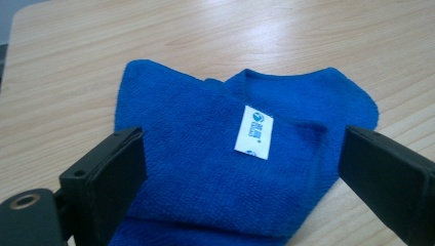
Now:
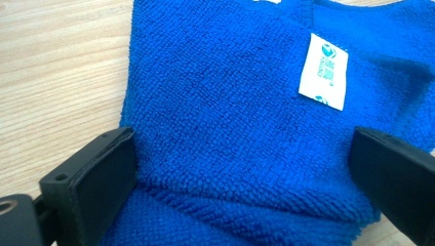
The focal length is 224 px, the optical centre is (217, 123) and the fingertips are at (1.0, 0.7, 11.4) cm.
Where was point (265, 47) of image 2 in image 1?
[211, 118]
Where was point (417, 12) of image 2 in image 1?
[329, 79]
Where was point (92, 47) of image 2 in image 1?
[79, 118]
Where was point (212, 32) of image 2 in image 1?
[176, 106]
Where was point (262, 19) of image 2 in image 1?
[211, 97]
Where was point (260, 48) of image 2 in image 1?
[208, 119]
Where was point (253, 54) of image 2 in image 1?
[203, 123]
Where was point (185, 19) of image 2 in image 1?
[156, 97]
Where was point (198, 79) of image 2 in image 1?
[164, 137]
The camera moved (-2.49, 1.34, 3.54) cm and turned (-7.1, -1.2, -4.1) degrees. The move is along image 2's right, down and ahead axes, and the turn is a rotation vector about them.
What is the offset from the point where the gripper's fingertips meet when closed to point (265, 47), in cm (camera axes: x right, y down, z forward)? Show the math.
Match in image 1: (211, 118)
Lens distortion: small
Without the rotation = (211, 118) rotated by (7.1, 1.2, 4.1) degrees = (217, 90)
Shift in x = 217 − 265 = -48 px
Pixels from centre = 217 − 217 = 0 px
Depth = (focal length × move right − pixels from centre × move ahead) / shift = (224 × (-2.49) − 0 × 3.54) / (-48) = (-557.76 − 0) / (-48) = -557.76 / (-48) = 11.6 cm
Right of the camera = (x − centre x) × depth / focal length = (265 − 217) × 11.6 / 224 = 2.5 cm
Down from the camera = (y − centre y) × depth / focal length = (47 − 123) × 11.6 / 224 = -3.9 cm
Offset = (right, down, depth) − fingertips = (2.5, -3.9, 11.6) − (1.0, 0.7, 11.4) = (1.5, -4.6, 0.2) cm
Would the fingertips close on that exact spot? no
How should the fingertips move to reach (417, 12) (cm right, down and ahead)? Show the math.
Match in image 1: (329, 79)
Lens distortion: small
Without the rotation = (329, 79) rotated by (7.1, 1.2, 4.1) degrees = (343, 57)
Shift in x = 343 − 417 = -74 px
Pixels from centre = 343 − 217 = 126 px
Depth = (focal length × move right − pixels from centre × move ahead) / shift = (224 × (-2.49) − 126 × 3.54) / (-74) = (-557.76 − 446.04) / (-74) = -1003.8 / (-74) = 13.6 cm
Right of the camera = (x − centre x) × depth / focal length = (417 − 217) × 13.6 / 224 = 12.1 cm
Down from the camera = (y − centre y) × depth / focal length = (12 − 123) × 13.6 / 224 = -6.7 cm
Offset = (right, down, depth) − fingertips = (12.1, -6.7, 13.6) − (1.0, 0.7, 11.4) = (11.1, -7.4, 2.2) cm
Would the fingertips close on that exact spot? no
